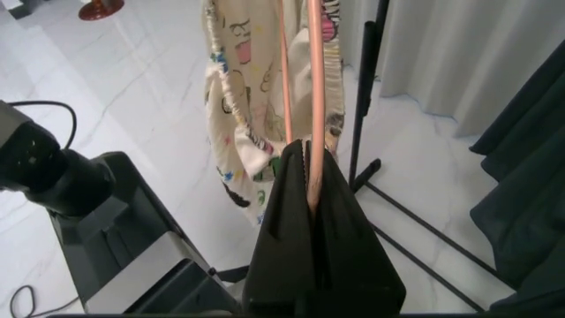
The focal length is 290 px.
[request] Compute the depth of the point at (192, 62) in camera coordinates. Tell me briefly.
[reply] 6.2 feet from the camera.
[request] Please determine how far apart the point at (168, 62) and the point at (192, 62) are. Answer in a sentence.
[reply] They're about 0.6 feet apart.
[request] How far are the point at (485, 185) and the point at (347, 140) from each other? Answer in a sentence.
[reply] That's roughly 2.0 feet.
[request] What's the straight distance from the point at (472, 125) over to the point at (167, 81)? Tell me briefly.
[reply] roughly 5.6 feet
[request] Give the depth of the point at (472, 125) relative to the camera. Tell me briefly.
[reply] Maybe 4.1 feet.
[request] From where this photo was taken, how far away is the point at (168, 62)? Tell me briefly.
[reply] Estimated at 6.4 feet.
